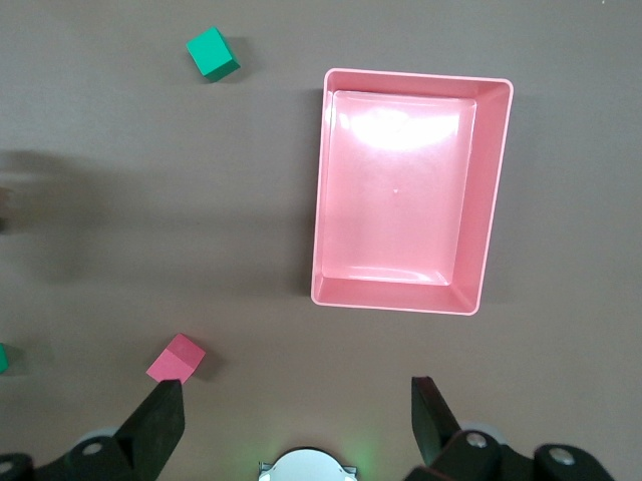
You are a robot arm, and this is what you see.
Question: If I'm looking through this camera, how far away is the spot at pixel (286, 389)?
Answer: 708 mm

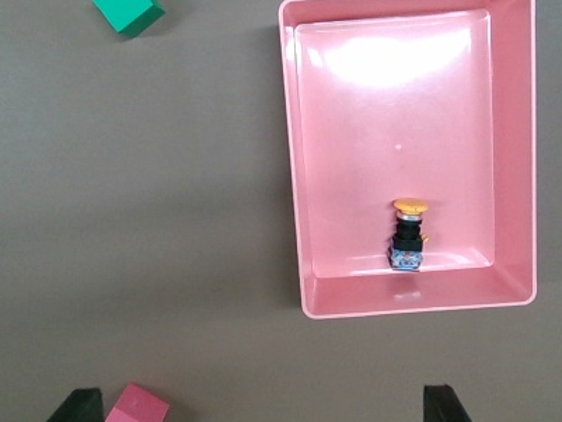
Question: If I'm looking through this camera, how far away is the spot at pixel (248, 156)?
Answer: 639 mm

